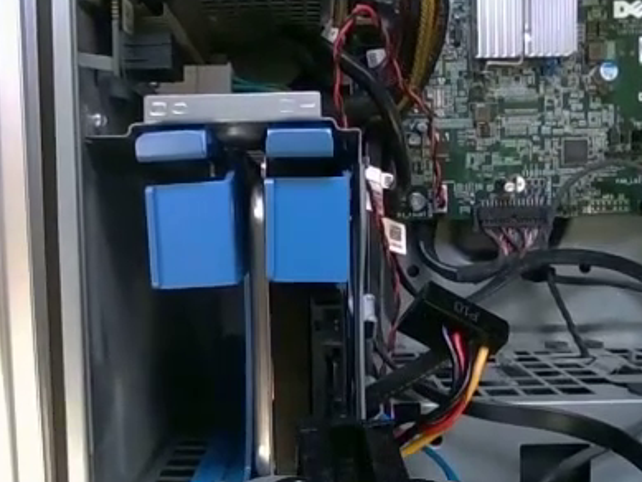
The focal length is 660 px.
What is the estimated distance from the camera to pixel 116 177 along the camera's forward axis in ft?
0.566

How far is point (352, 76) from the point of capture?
226 mm

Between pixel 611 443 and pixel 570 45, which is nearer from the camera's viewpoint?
pixel 611 443

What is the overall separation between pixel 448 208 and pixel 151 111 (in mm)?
173

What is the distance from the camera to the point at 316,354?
169 millimetres

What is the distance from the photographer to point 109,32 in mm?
177

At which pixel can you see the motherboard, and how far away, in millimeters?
(590,96), 302 millimeters

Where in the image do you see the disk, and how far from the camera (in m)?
(258, 344), 0.171 m

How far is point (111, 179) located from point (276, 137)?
0.047 meters

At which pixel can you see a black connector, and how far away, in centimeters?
[469, 327], 16.9 centimeters

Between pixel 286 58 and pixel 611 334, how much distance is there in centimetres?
20.1

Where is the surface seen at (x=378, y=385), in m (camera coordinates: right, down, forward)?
(0.016, 0.041, 0.188)

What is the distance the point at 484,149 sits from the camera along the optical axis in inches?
11.84

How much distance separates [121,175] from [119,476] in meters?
0.086

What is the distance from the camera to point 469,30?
298 mm

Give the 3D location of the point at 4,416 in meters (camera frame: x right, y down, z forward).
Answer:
(-0.158, 0.088, 0.316)

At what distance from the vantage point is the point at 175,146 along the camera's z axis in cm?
15.9

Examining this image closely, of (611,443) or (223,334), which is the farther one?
(223,334)

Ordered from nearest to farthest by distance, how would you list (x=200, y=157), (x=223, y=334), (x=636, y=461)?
(x=200, y=157) → (x=636, y=461) → (x=223, y=334)

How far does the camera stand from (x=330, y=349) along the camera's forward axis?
0.556 feet
